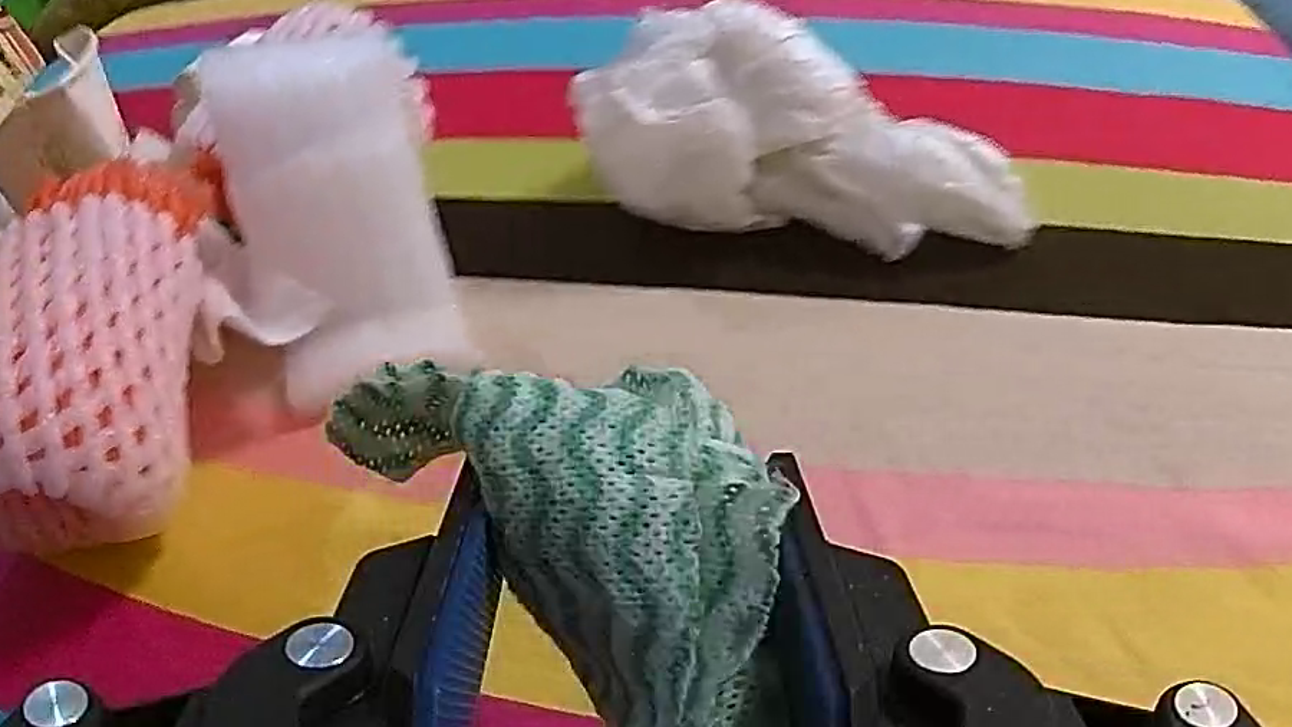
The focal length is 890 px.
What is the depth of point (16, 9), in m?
1.138
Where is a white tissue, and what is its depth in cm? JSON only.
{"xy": [728, 117], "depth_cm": 24.3}
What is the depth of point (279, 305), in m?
0.216
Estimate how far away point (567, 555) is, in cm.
9.2
